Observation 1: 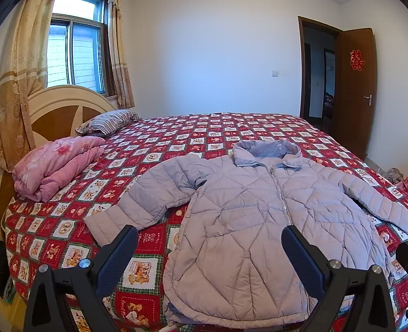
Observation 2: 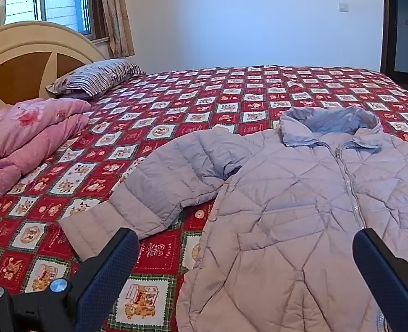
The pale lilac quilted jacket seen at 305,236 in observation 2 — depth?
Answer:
1.1 ft from the camera.
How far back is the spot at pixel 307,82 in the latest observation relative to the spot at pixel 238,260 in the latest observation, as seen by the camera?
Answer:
2.6 ft behind.
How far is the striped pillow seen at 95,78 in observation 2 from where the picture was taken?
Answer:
The striped pillow seen at 95,78 in observation 2 sits about 4.3 ft away.
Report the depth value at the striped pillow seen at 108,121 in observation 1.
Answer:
About 4.1 ft.
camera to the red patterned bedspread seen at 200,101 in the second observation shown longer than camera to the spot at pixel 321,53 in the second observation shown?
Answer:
No.
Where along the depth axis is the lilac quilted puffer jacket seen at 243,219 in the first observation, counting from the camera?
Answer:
1.2 ft.
